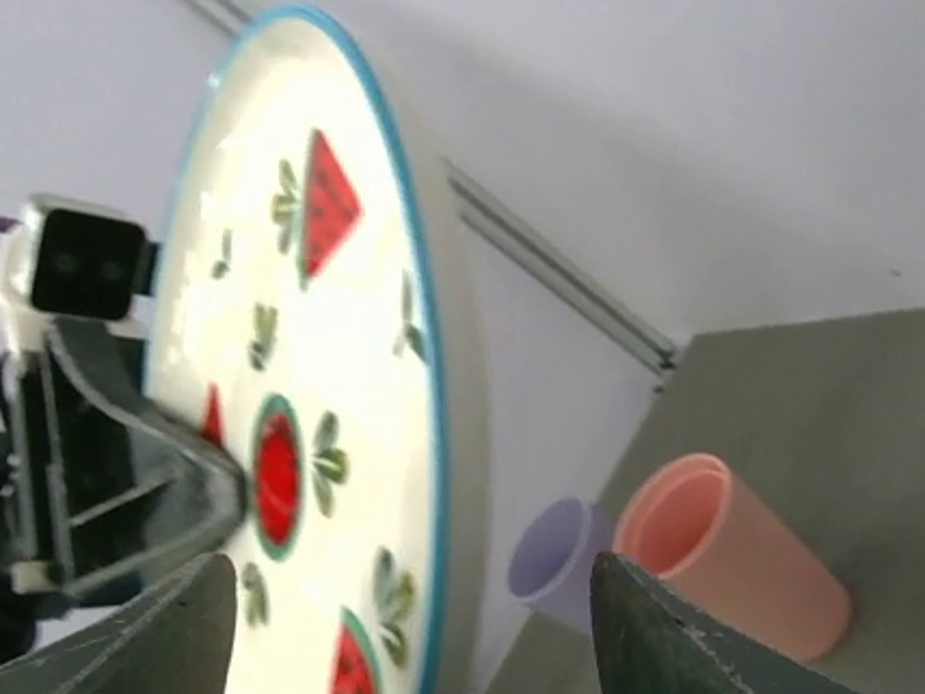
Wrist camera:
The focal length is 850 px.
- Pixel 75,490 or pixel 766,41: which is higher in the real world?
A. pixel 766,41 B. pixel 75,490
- B
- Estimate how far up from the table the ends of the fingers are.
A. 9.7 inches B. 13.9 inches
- B
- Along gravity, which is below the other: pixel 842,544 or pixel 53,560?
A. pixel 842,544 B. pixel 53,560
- A
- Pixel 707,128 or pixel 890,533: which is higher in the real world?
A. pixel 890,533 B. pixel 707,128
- B
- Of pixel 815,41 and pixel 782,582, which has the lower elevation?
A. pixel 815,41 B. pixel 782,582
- B
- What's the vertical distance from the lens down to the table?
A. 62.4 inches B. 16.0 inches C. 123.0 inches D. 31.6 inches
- B
